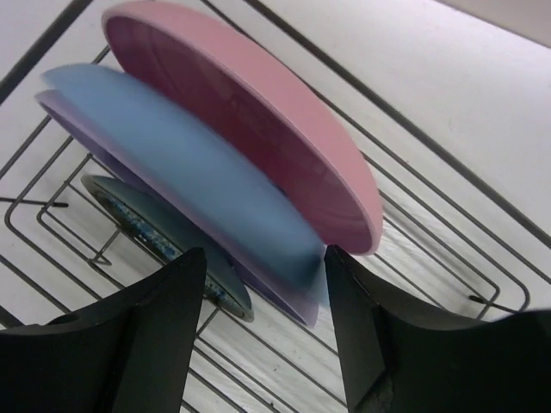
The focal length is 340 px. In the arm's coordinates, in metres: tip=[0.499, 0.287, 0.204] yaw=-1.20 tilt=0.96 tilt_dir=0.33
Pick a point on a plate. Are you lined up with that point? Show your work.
Plate: at (190, 165)
Going straight down, the gripper lands at: (265, 252)
Error right in the image: about -0.025 m
Error up in the image: about 0.031 m
Image right, in the arm's axes = (cos(yaw), sin(yaw)) = (cos(-1.20), sin(-1.20)) = (0.362, -0.932)
Image up, in the arm's axes = (-sin(yaw), cos(yaw)) = (0.932, 0.362)
Move = error right * image right + error up * image up = -0.025 * (0.362, -0.932) + 0.031 * (0.932, 0.362) = (0.020, 0.035) m
Goal = tip + move = (0.499, 0.287) + (0.020, 0.035) = (0.519, 0.322) m
Length of the move = sqrt(0.020^2 + 0.035^2) = 0.040 m
Lined up (within 0.02 m)? 0.040 >= 0.02, so no
